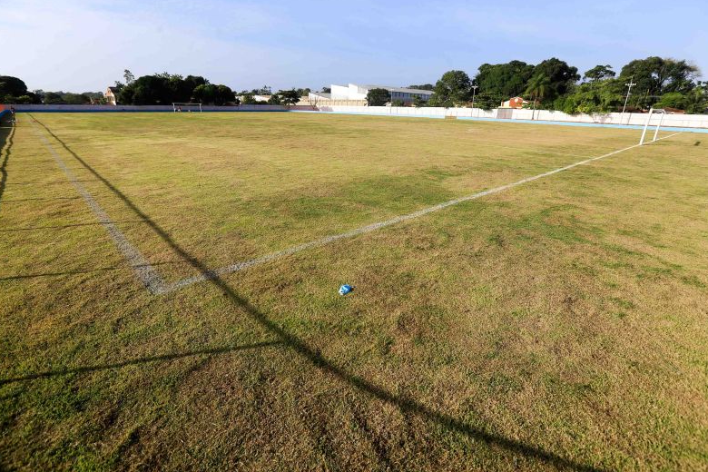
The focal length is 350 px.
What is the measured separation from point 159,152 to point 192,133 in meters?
9.21

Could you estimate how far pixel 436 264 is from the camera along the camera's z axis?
4683 mm

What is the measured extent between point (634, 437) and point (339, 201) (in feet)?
19.9

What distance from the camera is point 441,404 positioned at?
254cm

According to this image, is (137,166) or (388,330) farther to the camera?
(137,166)

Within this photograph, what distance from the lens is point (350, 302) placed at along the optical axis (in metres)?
3.78

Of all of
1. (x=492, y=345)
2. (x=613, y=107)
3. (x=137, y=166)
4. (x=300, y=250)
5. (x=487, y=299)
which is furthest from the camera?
(x=613, y=107)

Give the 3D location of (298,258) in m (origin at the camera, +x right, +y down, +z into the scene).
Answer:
(-0.75, 0.30, 4.79)

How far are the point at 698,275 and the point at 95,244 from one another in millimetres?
8216

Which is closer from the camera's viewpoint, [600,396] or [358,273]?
[600,396]

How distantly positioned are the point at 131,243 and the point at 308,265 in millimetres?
2758

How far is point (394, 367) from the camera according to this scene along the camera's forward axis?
9.49ft

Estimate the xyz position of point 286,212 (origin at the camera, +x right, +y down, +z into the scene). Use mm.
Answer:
(-1279, -439, 6709)

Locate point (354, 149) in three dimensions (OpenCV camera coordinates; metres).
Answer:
(0.02, -4.02, 16.39)

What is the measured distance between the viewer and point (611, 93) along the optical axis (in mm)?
50774

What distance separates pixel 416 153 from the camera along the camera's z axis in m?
15.2

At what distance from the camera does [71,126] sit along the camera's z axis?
27.3 meters

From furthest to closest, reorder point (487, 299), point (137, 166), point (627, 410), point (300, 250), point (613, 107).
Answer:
point (613, 107), point (137, 166), point (300, 250), point (487, 299), point (627, 410)

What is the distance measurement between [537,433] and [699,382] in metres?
1.56

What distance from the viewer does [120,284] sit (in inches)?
160

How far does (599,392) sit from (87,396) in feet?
12.4

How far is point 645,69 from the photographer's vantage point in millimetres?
72666

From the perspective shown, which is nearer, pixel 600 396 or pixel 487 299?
pixel 600 396
